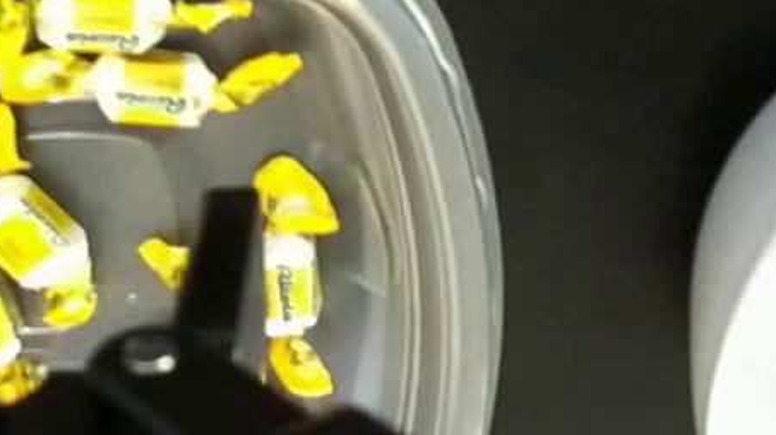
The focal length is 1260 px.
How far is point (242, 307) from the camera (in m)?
0.128
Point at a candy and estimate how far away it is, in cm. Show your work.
Position in the image: (108, 11)
Endpoints: (35, 11), (250, 11)
Size in pixels = 250 - 35 = 215 px
Physical size ≈ 4.3 cm
Depth = focal length · physical size / size in pixels = 1260 · 4.3 / 215 = 25.2 cm
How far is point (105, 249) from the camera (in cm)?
28.0
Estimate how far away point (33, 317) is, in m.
0.281
